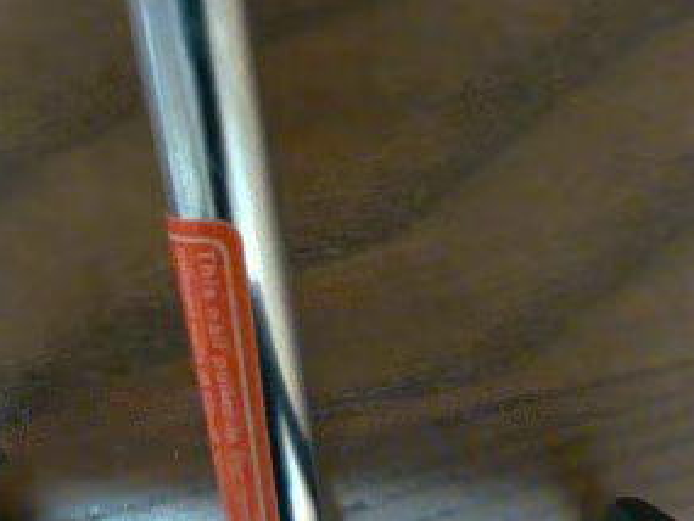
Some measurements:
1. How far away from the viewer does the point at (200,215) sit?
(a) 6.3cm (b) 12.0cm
a
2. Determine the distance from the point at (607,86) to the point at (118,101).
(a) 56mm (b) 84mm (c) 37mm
a
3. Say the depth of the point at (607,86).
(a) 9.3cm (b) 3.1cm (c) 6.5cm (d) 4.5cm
a
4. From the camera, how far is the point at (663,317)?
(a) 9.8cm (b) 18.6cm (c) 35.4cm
a
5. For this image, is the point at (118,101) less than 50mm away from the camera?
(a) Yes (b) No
b
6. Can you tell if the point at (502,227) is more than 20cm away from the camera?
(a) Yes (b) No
b
